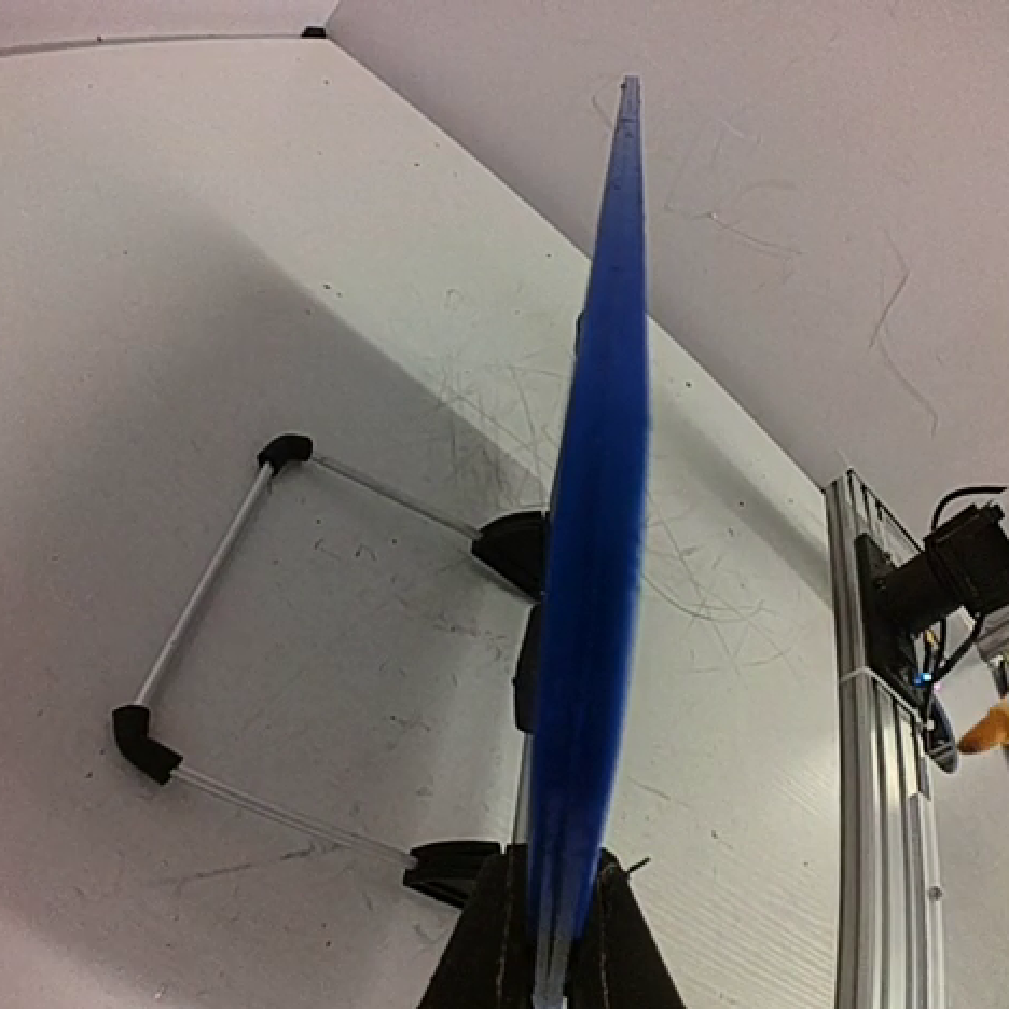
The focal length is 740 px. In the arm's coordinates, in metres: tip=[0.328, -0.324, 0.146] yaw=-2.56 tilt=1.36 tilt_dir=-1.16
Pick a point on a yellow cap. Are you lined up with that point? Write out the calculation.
Yellow cap: pixel (999, 727)
Spot straight below the gripper: (253, 981)
Gap right in the image ≈ 0.012 m
Gap up in the image ≈ -0.002 m
Image right, in the arm's axes = (cos(yaw), sin(yaw)) = (cos(-2.56), sin(-2.56)) = (-0.836, -0.549)
Image up, in the arm's axes = (-sin(yaw), cos(yaw)) = (0.549, -0.836)
Move = gap right × image right + gap up × image up = 0.012 × (-0.836, -0.549) + (-0.002) × (0.549, -0.836) = (-0.011, -0.005) m
Target = tip + move = (0.328, -0.324) + (-0.011, -0.005) = (0.317, -0.329) m
Distance to move = √((-0.011)² + (-0.005)²) = 0.012 m
Lined up (within 0.02 m)? 0.012 < 0.02, so yes
